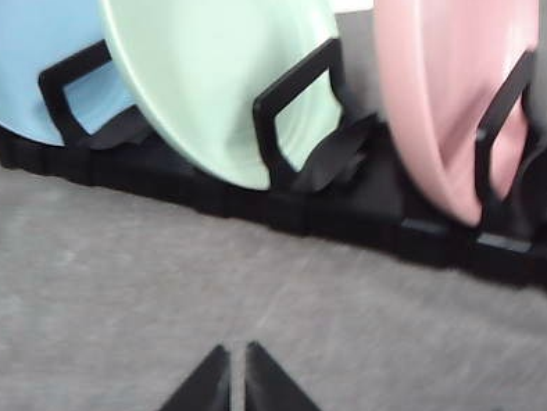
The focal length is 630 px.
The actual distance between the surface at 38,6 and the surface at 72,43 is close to 3.5 centimetres.
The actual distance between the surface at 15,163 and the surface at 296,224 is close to 23.5 centimetres.
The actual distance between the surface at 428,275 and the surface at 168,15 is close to 20.1 centimetres.
